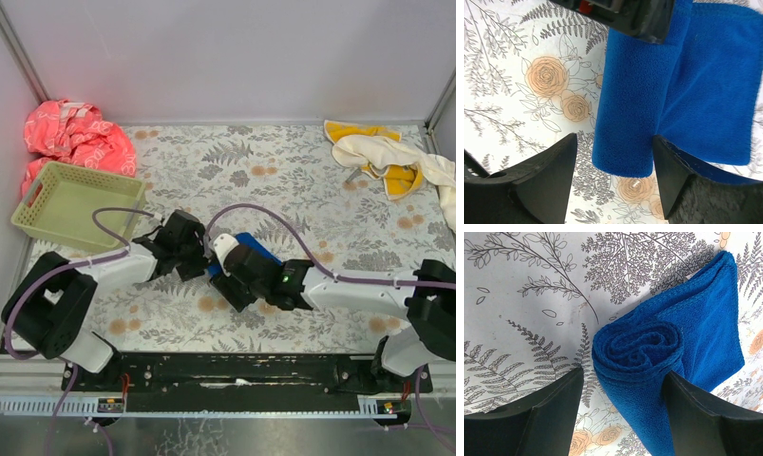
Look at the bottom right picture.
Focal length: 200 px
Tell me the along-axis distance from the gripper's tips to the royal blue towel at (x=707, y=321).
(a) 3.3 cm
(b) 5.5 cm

b

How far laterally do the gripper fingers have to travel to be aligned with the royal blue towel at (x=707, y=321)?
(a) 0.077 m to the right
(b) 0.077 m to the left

a

